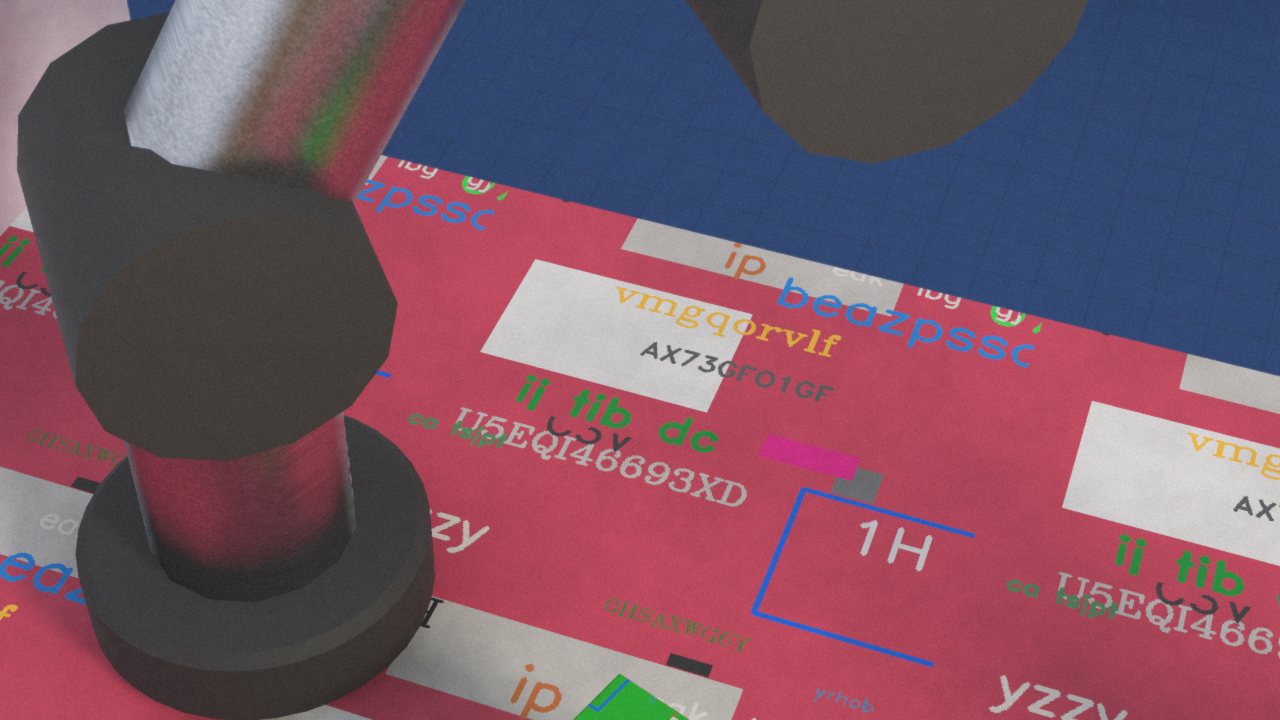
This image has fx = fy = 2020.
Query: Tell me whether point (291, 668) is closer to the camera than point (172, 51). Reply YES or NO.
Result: NO
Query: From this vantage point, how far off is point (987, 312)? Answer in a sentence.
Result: From the lens, point (987, 312) is about 32.2 inches away.
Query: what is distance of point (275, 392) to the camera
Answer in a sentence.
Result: Point (275, 392) sits 22.9 inches from the camera.
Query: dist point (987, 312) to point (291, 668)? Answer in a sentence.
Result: Point (291, 668) lies at a distance from point (987, 312) of about 12.8 inches.
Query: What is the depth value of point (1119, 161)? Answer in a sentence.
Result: The depth at point (1119, 161) is 73.5 inches.
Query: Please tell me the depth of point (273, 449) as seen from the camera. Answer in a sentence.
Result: In this image, the depth of point (273, 449) is roughly 24.4 inches.
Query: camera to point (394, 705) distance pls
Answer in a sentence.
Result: Relative to the camera, point (394, 705) sits at a depth of 26.7 inches.
